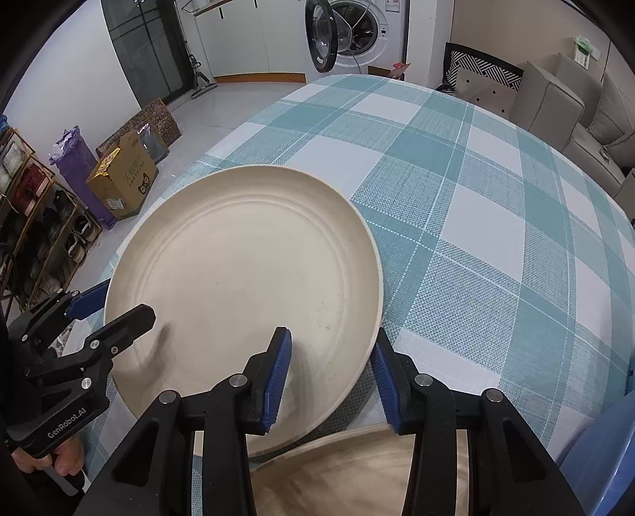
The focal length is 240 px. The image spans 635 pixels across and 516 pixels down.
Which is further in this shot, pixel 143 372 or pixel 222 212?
pixel 222 212

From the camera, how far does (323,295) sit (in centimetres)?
14.4

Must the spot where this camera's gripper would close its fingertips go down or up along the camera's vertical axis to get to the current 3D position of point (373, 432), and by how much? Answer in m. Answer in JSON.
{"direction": "down", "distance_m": 0.028}

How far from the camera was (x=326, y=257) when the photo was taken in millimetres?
154

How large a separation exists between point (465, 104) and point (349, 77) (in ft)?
0.665

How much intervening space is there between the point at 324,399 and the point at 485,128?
37.2 centimetres

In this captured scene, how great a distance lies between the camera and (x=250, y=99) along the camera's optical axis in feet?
4.210

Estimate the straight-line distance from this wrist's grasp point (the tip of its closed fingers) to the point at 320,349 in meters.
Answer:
0.007

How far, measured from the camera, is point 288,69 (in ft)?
4.118

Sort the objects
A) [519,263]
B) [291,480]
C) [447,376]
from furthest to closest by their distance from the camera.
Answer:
1. [519,263]
2. [447,376]
3. [291,480]

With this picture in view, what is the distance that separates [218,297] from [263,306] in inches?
1.35

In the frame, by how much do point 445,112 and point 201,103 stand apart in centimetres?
204.2

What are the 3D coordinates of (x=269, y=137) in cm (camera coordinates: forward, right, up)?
(23.5, -6.7, 15.2)

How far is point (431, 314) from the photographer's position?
140mm

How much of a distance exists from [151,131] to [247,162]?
132.7cm

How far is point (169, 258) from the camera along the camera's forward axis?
16.3 cm

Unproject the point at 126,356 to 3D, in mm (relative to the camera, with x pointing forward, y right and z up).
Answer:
(123, -147, -59)

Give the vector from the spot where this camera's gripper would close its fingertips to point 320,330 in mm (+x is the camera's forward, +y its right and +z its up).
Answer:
(5, -6, 6)

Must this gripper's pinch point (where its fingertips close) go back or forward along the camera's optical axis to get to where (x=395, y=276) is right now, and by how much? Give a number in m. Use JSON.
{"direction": "forward", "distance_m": 0.023}

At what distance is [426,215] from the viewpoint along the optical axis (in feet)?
0.569

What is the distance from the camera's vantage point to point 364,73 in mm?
961

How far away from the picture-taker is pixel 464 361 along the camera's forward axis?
125 mm

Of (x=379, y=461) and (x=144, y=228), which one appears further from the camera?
(x=144, y=228)

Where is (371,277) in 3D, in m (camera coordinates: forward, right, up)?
(0.129, 0.023, -0.001)

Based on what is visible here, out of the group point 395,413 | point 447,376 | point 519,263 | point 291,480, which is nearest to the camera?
point 395,413

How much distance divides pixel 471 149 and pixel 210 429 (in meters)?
0.314

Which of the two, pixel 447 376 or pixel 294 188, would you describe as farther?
pixel 294 188
